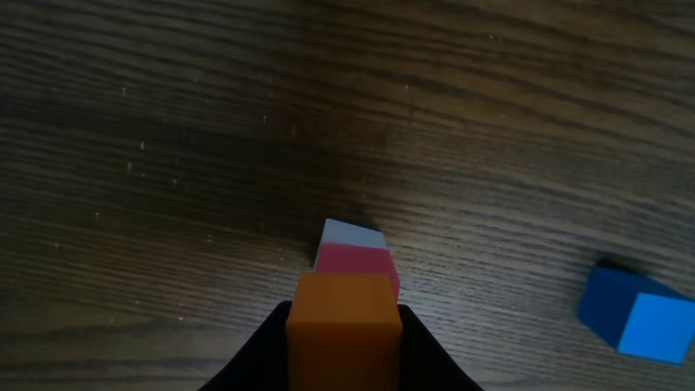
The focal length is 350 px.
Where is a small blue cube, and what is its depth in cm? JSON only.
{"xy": [637, 314], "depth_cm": 13.4}
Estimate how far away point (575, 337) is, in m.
0.16
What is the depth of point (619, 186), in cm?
15.2
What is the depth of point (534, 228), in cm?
15.5
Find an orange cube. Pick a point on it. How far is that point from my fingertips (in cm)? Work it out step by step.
Where the fingertips would meet: pixel (340, 326), depth ≈ 9.6 cm
Orange cube: pixel (343, 320), depth ≈ 8.0 cm
Forward = object depth − fingertip depth = 8.0 − 9.6 = -1.6 cm
Right of the fingertips ≈ 0.1 cm
Down from the fingertips ≈ -0.7 cm
Straight-line distance = √(forward² + right² + down²) = √((-1.6)² + 0.1² + (-0.7)²) = 1.7 cm
